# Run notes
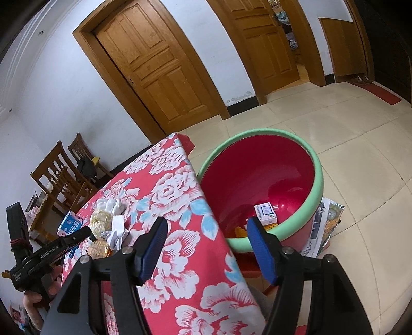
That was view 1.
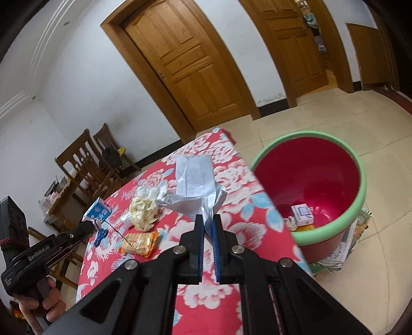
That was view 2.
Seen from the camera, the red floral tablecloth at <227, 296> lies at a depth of 6 inches.
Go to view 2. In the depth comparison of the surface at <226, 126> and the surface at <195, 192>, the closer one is the surface at <195, 192>.
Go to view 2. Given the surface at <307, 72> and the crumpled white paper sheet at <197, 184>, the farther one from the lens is the surface at <307, 72>.
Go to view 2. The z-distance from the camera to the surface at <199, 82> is 63 inches.
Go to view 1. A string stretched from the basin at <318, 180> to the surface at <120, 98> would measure 75 inches.
